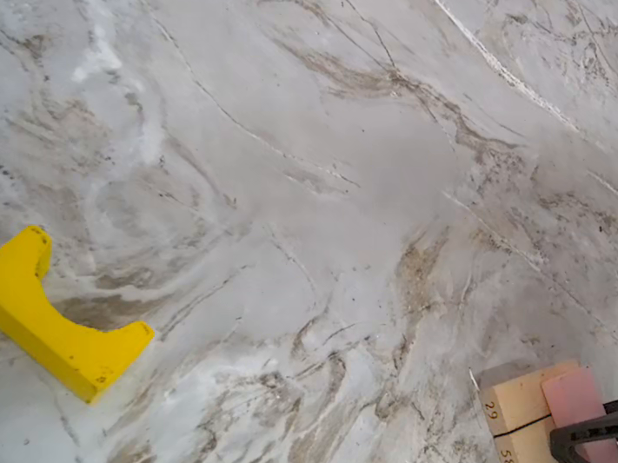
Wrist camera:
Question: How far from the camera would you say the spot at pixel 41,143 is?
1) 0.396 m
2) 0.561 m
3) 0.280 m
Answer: 3

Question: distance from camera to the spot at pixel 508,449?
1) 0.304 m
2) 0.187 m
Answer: 1

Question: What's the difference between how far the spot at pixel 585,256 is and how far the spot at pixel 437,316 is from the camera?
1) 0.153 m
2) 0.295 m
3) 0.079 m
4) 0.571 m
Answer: 3

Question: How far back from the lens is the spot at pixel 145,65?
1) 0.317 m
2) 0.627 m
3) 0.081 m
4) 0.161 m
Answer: 1

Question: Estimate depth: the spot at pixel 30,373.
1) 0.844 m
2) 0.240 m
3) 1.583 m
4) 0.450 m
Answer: 2

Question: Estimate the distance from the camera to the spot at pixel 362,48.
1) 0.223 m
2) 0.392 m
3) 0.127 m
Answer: 2

